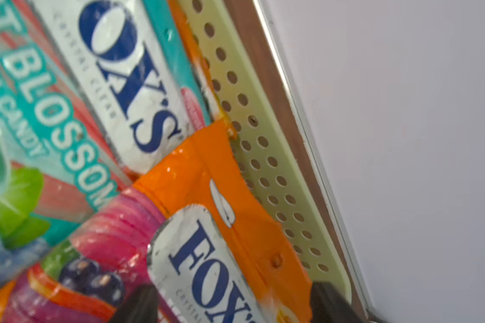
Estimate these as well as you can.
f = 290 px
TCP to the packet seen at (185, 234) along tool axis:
1.6 in
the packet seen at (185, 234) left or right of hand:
left
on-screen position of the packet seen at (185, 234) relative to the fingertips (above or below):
above
